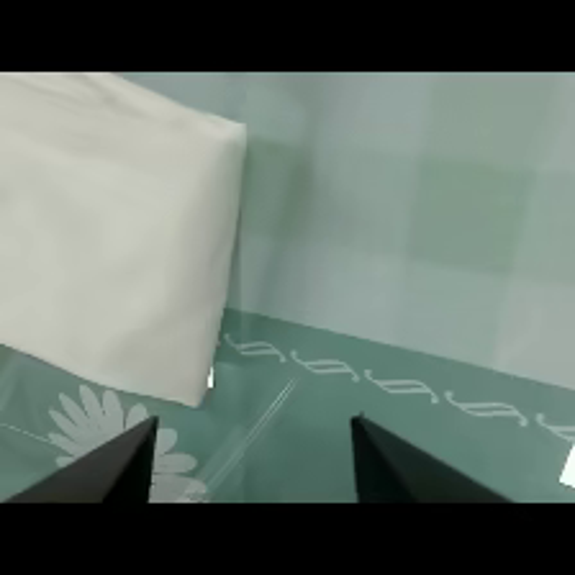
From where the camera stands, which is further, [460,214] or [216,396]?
[216,396]

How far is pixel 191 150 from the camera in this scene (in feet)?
0.800

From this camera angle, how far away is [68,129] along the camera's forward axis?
10.48 inches

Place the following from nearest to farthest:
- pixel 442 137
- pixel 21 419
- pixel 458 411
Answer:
1. pixel 442 137
2. pixel 458 411
3. pixel 21 419

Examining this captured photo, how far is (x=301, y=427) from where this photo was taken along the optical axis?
28.8 cm

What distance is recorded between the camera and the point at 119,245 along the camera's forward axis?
10.90 inches

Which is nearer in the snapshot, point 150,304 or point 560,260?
point 560,260

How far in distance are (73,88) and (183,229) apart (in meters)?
0.078

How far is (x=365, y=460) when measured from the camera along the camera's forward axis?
0.588 ft

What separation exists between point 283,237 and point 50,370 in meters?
0.192

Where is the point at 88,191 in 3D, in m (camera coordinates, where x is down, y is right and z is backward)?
(-0.060, -0.074, -0.272)

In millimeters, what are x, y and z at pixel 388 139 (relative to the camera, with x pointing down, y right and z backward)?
(-66, 51, -215)

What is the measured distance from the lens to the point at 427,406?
0.253m

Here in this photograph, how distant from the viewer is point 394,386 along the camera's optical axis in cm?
25.6

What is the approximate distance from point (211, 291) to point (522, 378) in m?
0.135

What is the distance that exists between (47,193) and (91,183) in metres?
0.029

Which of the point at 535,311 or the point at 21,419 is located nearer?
the point at 535,311

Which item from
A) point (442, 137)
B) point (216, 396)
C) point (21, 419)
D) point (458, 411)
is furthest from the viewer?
point (21, 419)

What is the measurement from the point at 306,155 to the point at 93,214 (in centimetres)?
10.7

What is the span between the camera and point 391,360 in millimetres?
251

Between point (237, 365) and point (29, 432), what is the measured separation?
0.195 meters

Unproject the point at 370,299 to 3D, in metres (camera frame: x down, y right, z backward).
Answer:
(-0.009, 0.050, -0.244)

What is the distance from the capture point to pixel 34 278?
1.024 ft
